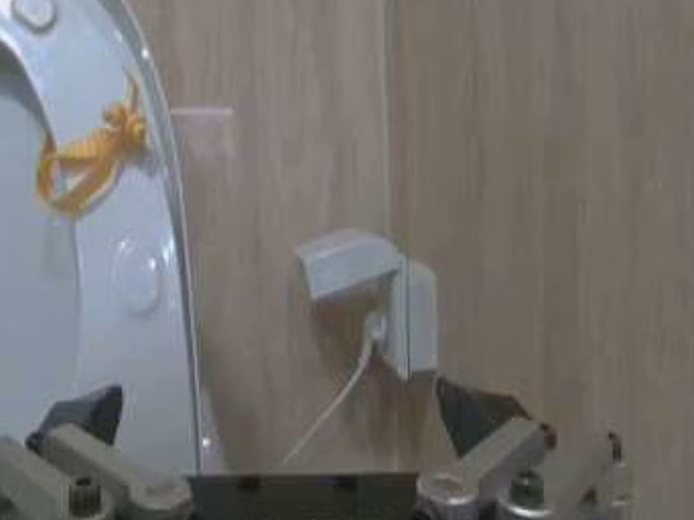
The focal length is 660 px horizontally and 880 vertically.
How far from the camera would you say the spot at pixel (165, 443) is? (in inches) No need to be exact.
18 inches
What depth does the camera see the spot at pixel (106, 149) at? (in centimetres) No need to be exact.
50 centimetres
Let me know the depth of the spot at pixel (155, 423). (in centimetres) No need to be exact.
46 centimetres
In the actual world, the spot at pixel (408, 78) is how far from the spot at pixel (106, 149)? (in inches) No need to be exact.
16 inches
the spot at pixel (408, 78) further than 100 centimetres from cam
nope
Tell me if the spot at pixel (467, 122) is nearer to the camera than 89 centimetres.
yep
